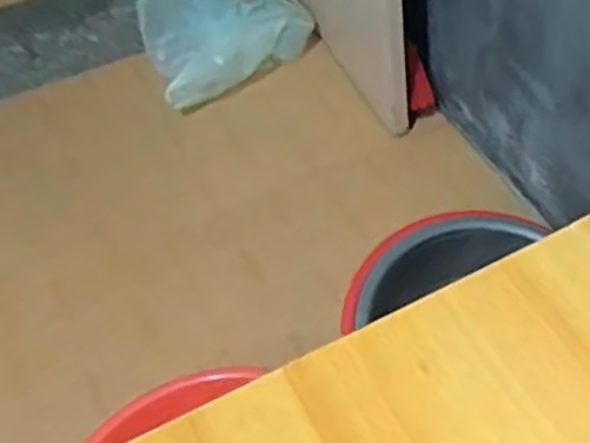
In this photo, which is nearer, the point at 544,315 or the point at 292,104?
the point at 544,315

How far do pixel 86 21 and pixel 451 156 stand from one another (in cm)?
76.0

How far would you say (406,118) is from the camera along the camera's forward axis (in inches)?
46.82

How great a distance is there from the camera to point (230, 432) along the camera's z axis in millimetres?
394

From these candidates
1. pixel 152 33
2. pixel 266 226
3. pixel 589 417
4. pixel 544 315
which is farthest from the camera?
pixel 152 33

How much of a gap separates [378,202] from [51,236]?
0.494 meters

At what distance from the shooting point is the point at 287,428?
1.282 ft

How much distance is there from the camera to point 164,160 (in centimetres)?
131.7

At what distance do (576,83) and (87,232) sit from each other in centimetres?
75.8

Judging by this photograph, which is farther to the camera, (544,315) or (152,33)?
(152,33)

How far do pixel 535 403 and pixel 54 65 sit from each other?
128.7 centimetres

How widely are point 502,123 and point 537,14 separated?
0.232m

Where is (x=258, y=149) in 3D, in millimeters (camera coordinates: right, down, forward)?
(-51, -115, 1277)

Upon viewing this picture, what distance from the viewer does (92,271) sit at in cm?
120.1

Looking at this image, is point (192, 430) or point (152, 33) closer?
point (192, 430)

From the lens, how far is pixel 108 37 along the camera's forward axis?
58.06 inches

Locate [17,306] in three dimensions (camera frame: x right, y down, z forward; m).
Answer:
(-0.377, 0.123, 1.147)

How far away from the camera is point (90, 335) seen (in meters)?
1.135

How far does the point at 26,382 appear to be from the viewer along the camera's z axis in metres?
1.085

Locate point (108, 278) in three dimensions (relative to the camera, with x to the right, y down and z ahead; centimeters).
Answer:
(-26.6, 8.8, 119.5)

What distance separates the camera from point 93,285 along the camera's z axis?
118.5 cm

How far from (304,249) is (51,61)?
0.624 meters

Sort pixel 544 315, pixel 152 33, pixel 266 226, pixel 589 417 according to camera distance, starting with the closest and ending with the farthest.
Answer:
pixel 589 417, pixel 544 315, pixel 266 226, pixel 152 33
